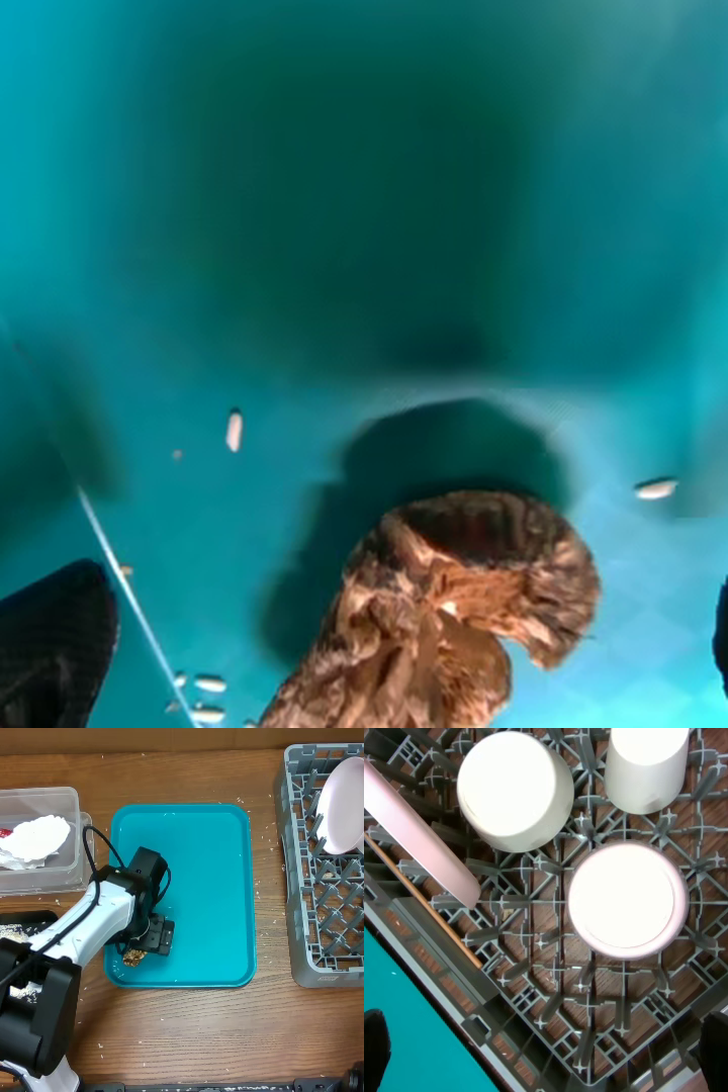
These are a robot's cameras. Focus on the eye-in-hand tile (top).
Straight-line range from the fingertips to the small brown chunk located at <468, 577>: 0.9 centimeters.
